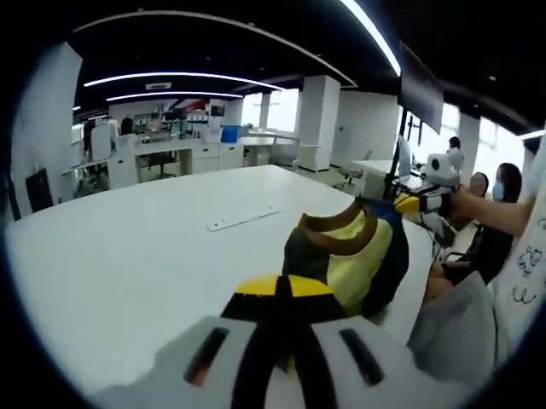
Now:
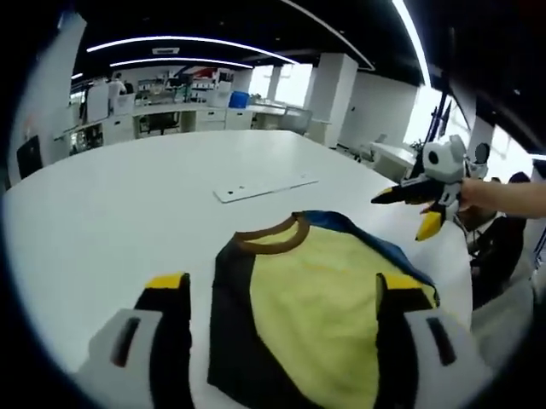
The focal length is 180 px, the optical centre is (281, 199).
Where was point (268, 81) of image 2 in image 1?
[258, 109]
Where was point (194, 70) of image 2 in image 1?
[188, 103]
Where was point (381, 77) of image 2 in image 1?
[365, 92]
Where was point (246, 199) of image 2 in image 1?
[227, 228]
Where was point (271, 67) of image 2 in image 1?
[260, 95]
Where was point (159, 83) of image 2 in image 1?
[154, 117]
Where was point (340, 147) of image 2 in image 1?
[333, 167]
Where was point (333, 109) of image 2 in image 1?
[321, 132]
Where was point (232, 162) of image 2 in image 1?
[220, 201]
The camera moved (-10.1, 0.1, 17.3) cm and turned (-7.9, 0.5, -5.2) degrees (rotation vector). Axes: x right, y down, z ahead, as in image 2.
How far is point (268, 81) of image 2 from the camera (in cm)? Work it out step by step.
Match in image 1: (258, 109)
Lens distortion: too large to triangulate
Depth by eye: about 571.4 cm
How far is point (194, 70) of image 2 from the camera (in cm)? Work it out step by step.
Match in image 1: (188, 103)
Lens distortion: too large to triangulate
Depth by eye: about 475.4 cm
